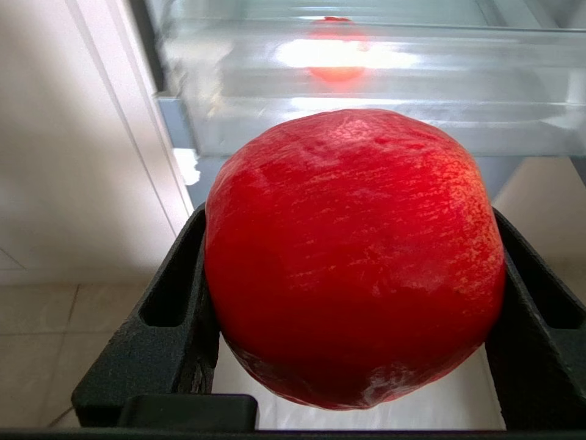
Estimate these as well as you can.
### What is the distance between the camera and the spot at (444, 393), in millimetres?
~1070 millimetres

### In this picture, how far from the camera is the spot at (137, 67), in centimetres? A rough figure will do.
~63 centimetres

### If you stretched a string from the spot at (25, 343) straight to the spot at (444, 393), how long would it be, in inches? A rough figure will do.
~47 inches

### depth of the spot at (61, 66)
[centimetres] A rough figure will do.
~62 centimetres

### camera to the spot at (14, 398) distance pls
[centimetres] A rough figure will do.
~111 centimetres

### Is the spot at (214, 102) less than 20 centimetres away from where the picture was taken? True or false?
False

